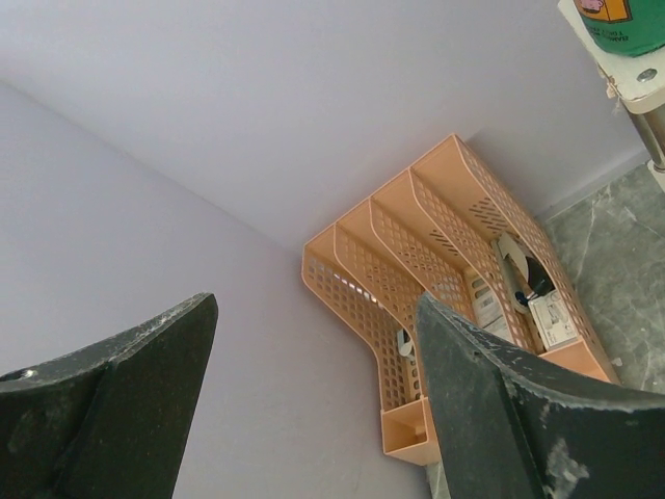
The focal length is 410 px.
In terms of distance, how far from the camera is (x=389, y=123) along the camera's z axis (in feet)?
1.954

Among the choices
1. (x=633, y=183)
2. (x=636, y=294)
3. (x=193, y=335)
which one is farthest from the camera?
(x=633, y=183)

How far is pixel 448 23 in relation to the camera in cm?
50.4

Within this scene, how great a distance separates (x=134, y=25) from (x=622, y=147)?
28.61 inches

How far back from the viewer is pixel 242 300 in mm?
601

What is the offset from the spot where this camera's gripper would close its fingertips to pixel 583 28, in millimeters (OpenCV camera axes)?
(231, -225, 221)

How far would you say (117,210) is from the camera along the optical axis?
0.533 m

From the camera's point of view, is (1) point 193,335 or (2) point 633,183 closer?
(1) point 193,335

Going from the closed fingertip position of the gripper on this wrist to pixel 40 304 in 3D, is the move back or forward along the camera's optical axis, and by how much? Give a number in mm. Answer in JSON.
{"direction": "forward", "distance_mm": 255}

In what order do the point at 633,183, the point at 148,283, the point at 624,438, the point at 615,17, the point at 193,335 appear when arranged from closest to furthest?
the point at 624,438, the point at 193,335, the point at 615,17, the point at 148,283, the point at 633,183

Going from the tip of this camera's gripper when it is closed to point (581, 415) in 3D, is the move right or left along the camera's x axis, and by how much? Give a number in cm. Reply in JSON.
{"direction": "right", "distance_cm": 3.6}

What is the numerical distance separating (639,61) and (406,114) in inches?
12.23

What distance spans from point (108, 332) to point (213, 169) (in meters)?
0.298

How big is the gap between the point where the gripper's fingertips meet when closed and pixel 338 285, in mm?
600

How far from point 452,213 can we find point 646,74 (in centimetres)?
36.4

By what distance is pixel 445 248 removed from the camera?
28.98 inches

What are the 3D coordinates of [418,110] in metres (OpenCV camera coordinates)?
(0.125, -0.204, 0.584)

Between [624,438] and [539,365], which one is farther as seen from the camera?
[539,365]

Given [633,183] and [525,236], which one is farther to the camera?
[633,183]

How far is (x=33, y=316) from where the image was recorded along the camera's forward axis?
394mm

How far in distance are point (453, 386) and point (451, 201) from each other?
0.579 metres

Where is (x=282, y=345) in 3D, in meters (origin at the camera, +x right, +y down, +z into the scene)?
(-0.073, 0.139, 0.607)

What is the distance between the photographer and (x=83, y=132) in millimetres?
568

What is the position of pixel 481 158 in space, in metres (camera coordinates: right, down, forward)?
(0.239, -0.149, 0.645)

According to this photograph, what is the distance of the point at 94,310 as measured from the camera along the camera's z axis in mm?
439

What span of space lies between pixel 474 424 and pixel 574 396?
0.127ft

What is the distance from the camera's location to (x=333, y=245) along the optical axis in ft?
2.383
